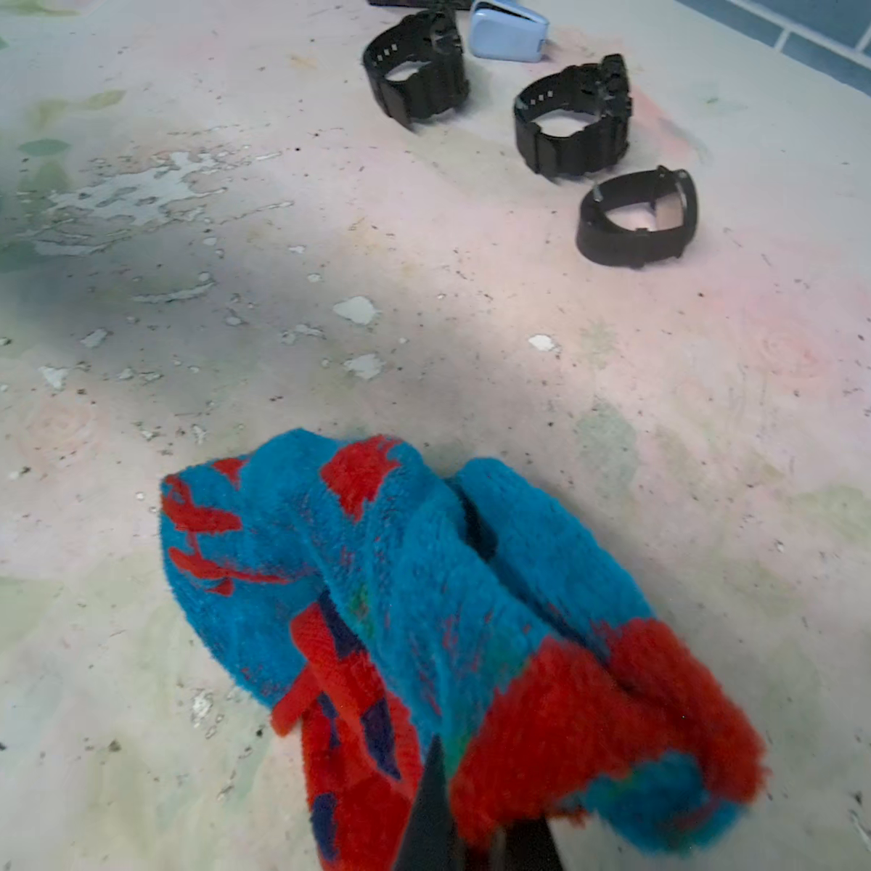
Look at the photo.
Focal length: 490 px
Cropping in from just one edge, from which edge, bottom or top, would the slim black watch at <615, 246> survive longer than the chunky black watch at <586, 88>?
Top.
If you faced the camera, which of your ears, left or right, would be nearer to the chunky black watch at <586, 88>?
Left.
To centre the chunky black watch at <586, 88> in the next shot, should the wrist yaw left or right?
Right.
If you slide a card upward over the picture from the bottom, which of the chunky black watch at <586, 88> or the slim black watch at <615, 246> disappears later?
The chunky black watch.
With sorted(objs, key=lambda o: o.x), would the slim black watch at <615, 246> appear after or before a detection at the image's centre column?
After.
